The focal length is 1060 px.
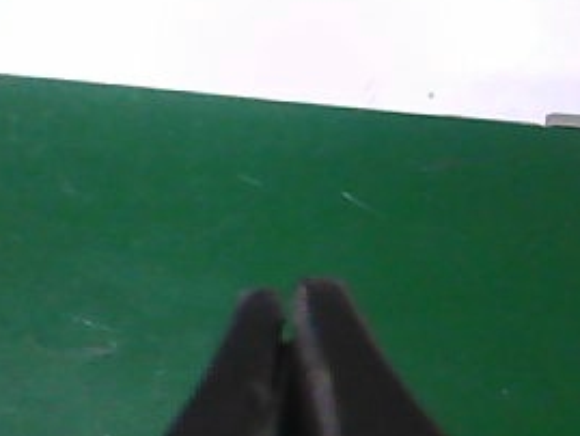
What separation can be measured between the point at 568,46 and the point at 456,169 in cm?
13.6

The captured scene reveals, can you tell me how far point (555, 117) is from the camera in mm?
331

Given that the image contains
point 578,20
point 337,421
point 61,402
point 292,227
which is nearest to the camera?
point 337,421

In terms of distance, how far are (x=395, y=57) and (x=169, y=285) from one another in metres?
0.166

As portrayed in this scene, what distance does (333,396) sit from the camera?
9.0 cm

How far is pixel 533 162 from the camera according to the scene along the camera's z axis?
322mm

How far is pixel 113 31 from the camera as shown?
0.435 m

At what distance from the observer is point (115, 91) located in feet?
1.102

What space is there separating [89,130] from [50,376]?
0.256 ft

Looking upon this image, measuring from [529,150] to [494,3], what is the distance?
135 mm

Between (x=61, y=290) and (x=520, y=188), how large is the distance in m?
0.137

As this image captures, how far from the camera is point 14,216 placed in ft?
1.038

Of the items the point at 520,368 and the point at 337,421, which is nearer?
the point at 337,421

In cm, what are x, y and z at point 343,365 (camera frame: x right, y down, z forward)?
(0.5, 1.3, 9.5)

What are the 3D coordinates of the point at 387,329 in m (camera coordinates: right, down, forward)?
(0.027, 0.030, 0.299)

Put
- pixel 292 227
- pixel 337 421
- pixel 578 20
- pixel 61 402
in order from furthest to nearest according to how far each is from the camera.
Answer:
pixel 578 20
pixel 292 227
pixel 61 402
pixel 337 421

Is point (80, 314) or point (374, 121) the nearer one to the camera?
point (80, 314)

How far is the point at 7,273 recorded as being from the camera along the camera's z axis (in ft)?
1.010

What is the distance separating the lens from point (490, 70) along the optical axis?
0.423 m

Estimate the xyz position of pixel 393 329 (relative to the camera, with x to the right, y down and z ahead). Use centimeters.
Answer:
(2.8, 3.0, 29.9)

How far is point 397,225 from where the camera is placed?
1.029 feet
